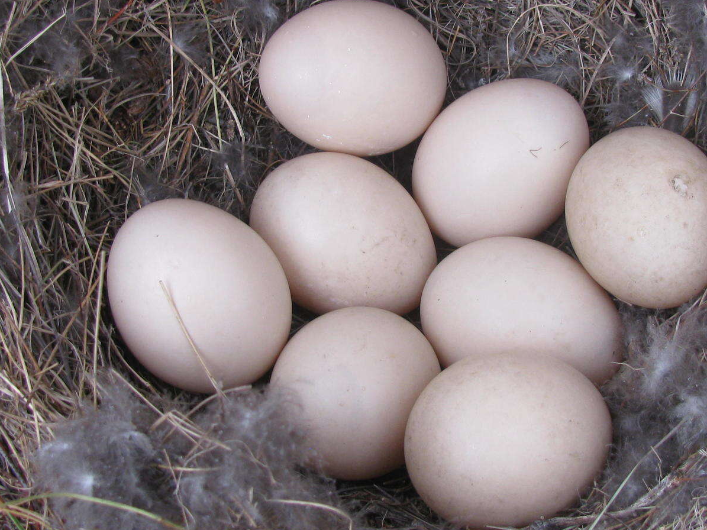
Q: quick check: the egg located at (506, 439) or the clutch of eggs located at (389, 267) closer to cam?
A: The egg
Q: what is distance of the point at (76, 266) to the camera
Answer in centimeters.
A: 29.9 cm
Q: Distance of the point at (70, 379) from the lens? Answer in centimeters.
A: 27.6 cm
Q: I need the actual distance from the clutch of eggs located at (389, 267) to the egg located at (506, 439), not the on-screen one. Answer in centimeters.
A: 7.8 cm
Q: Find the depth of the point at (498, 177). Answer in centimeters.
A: 32.5 cm
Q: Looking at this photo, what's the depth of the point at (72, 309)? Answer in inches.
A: 11.4 in
